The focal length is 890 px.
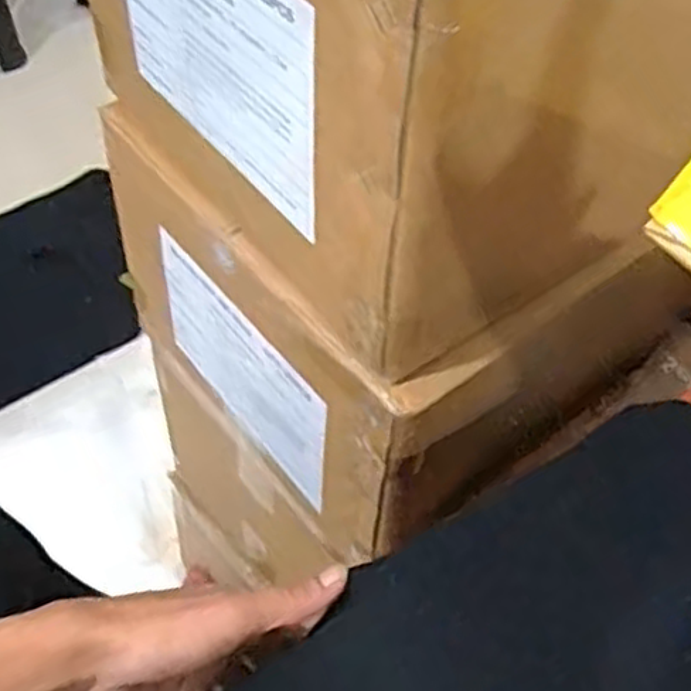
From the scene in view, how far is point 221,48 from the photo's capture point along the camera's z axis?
1.573 feet

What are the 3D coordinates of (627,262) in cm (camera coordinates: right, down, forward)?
(18.8, -5.6, 58.7)

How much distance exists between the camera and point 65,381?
1.409 metres

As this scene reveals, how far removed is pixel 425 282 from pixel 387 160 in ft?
0.274

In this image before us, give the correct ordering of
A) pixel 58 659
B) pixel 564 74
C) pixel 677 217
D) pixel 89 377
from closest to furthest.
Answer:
pixel 677 217
pixel 564 74
pixel 58 659
pixel 89 377

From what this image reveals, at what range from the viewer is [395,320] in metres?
0.475

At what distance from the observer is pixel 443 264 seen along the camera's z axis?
17.97 inches

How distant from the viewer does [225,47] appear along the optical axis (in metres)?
0.476

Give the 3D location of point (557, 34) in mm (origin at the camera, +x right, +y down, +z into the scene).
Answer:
(90, -133, 368)

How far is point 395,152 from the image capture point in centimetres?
38.8

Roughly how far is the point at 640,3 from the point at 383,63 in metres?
0.135

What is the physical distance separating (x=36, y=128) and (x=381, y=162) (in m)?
1.424

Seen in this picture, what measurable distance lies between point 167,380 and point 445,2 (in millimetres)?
655

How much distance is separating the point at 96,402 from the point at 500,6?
1.168 metres

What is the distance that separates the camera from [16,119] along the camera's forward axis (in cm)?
167.4

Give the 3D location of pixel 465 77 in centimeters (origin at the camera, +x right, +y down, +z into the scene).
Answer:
(4.9, -10.9, 35.3)

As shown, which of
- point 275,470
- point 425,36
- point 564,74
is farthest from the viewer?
point 275,470

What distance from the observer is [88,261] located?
1.484 metres

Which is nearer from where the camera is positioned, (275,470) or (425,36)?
(425,36)

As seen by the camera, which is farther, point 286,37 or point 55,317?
point 55,317

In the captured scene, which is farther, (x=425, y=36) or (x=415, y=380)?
(x=415, y=380)

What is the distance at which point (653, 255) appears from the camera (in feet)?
1.977

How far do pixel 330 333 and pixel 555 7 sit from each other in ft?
0.771
